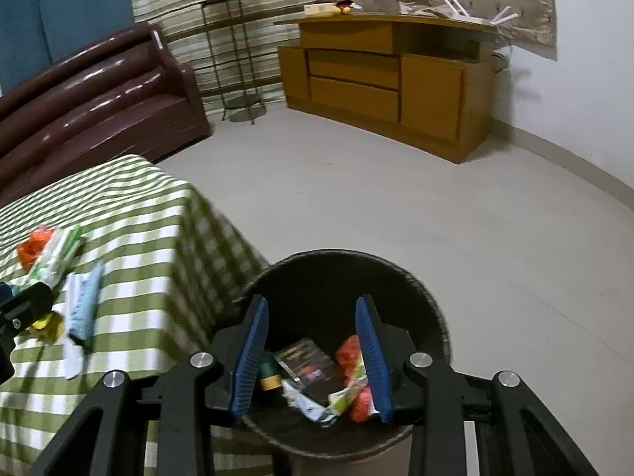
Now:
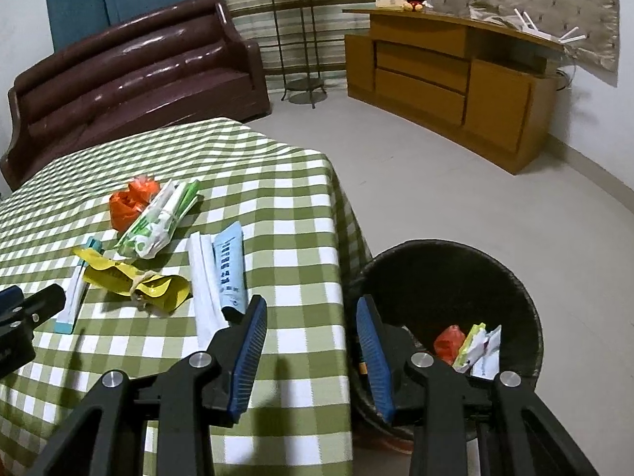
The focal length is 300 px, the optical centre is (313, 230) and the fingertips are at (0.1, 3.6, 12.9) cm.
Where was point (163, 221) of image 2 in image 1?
[51, 265]
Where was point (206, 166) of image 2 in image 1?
[99, 207]
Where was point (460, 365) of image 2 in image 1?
[358, 377]
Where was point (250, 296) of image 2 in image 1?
[96, 325]
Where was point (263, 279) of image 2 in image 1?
[106, 310]
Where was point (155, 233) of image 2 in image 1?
[44, 276]
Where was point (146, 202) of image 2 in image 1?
[42, 249]
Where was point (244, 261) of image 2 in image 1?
[98, 294]
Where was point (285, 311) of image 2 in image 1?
[116, 336]
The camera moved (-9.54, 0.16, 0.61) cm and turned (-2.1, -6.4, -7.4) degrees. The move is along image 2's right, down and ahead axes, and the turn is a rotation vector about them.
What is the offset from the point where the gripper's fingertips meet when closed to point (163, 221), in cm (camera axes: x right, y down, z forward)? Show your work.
Same point in image 1: (51, 265)
Lens distortion: too large to triangulate
Depth ≈ 20.0 cm
Right of the camera ≈ -11.0 cm
Down from the camera ≈ -0.7 cm
From the fingertips = (right, down, depth) - fingertips = (-11.0, -0.7, 20.0) - (0.1, 3.6, 12.9) = (-11.1, -4.3, 7.1) cm
Between the fingers? no
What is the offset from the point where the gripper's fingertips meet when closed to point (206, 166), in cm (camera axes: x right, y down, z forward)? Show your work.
Same point in image 1: (99, 207)
Lens distortion: too large to triangulate
Depth ≈ 29.6 cm
Right of the camera ≈ -11.3 cm
Down from the camera ≈ -6.8 cm
From the fingertips = (right, down, depth) - fingertips = (-11.3, -6.8, 29.6) - (0.1, 3.6, 12.9) = (-11.4, -10.4, 16.7) cm
Between the fingers? no
